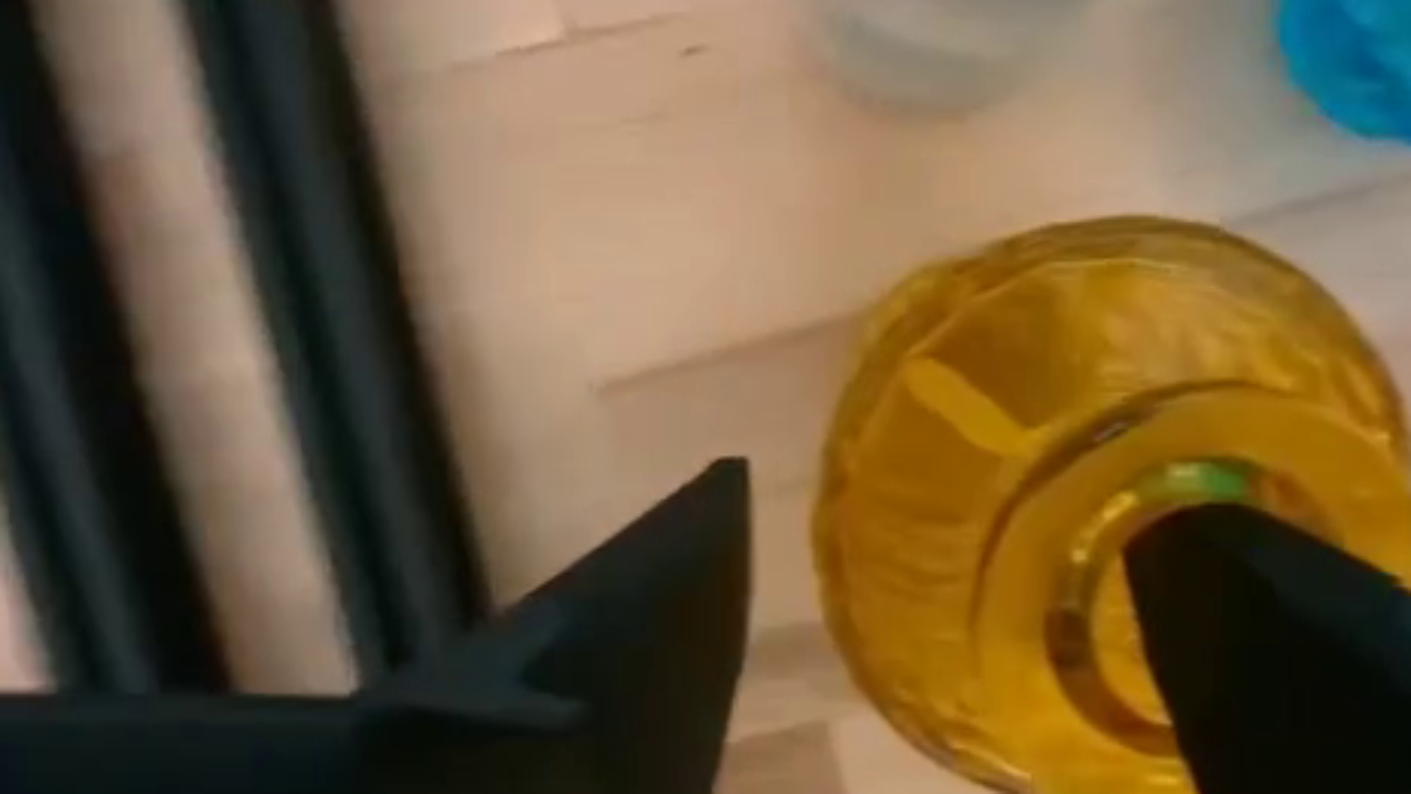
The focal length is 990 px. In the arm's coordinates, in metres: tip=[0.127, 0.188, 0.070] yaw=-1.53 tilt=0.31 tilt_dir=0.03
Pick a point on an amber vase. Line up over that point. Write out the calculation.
Amber vase: at (1126, 515)
Going straight down, the gripper lands at: (935, 498)
Offset right in the image ≈ 0.018 m
Offset up in the image ≈ 0.001 m
Image right, in the arm's axes = (cos(yaw), sin(yaw)) = (cos(-1.53), sin(-1.53)) = (0.041, -0.999)
Image up, in the arm's axes = (-sin(yaw), cos(yaw)) = (0.999, 0.041)
Move = offset right * image right + offset up * image up = 0.018 * (0.041, -0.999) + 0.001 * (0.999, 0.041) = (0.002, -0.018) m
Target = tip + move = (0.127, 0.188) + (0.002, -0.018) = (0.129, 0.170) m
Length of the move = sqrt(0.002^2 + (-0.018)^2) = 0.018 m
Lined up before moving (within 0.02 m)? 0.018 < 0.02, so yes
